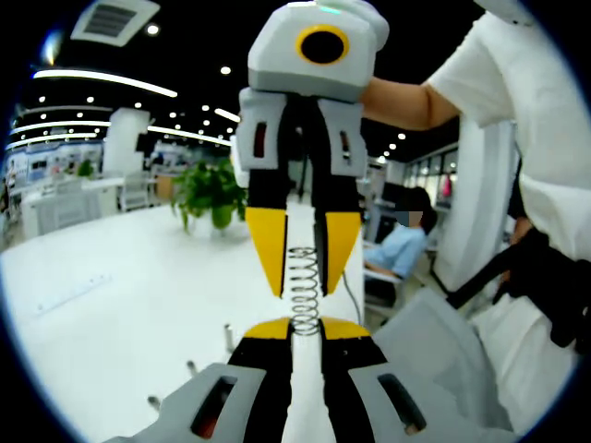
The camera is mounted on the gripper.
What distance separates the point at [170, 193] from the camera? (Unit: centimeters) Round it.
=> Around 345 cm
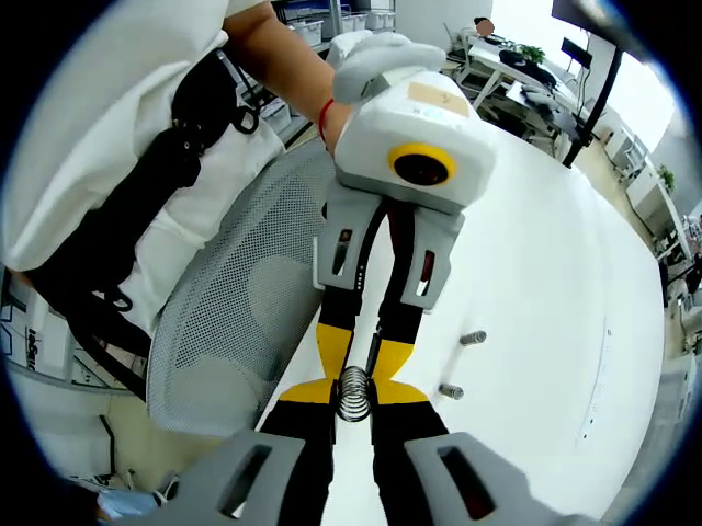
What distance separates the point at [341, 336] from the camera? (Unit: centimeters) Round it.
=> Around 13 cm
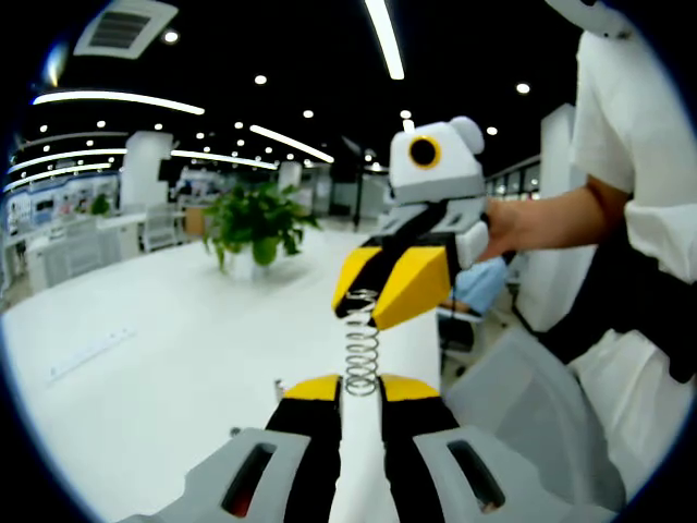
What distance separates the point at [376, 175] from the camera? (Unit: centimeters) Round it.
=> Around 554 cm
